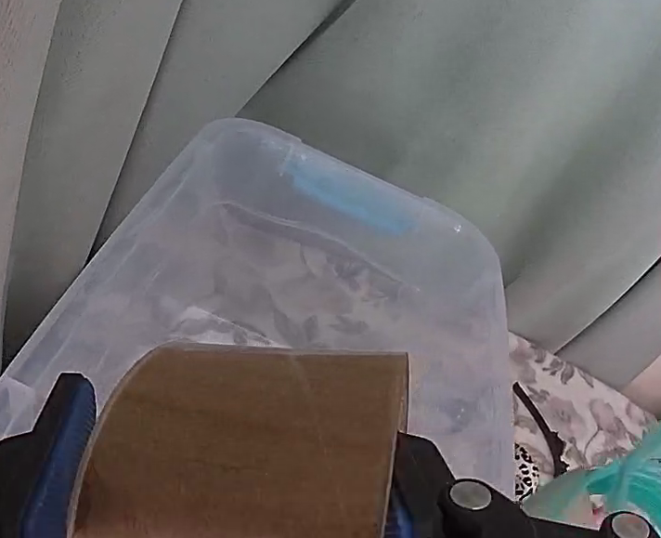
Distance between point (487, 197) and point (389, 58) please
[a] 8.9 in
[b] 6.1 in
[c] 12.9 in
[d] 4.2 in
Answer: b
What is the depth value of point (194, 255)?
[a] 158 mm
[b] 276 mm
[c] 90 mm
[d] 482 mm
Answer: d
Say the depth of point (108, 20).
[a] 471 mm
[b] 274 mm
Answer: b
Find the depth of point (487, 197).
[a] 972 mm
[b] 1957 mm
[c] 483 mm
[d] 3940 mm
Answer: c
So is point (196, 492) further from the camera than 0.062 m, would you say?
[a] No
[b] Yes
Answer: b
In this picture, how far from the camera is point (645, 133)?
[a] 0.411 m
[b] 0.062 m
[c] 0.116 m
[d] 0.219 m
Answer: a
